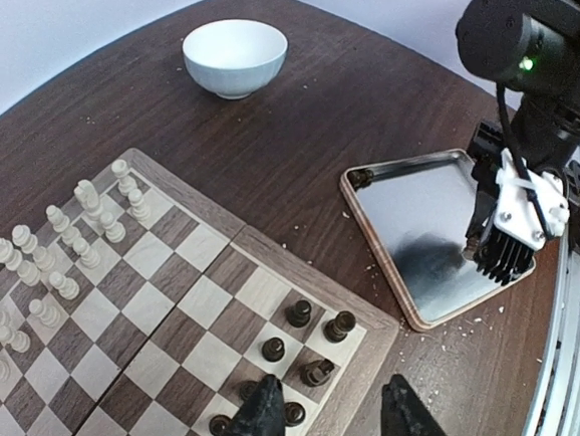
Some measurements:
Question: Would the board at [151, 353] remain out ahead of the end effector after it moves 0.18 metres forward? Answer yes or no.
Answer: No

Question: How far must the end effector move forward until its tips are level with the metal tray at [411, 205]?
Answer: 0.249 metres from the fingertips.

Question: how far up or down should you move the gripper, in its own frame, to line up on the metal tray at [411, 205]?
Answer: Move 0.044 metres down.

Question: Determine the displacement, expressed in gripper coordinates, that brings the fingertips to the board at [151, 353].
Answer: Shift 0.121 metres left, 0.076 metres down and 0.072 metres forward.

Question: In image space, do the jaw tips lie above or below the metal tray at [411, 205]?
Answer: The jaw tips appear below the metal tray at [411, 205] in the picture.

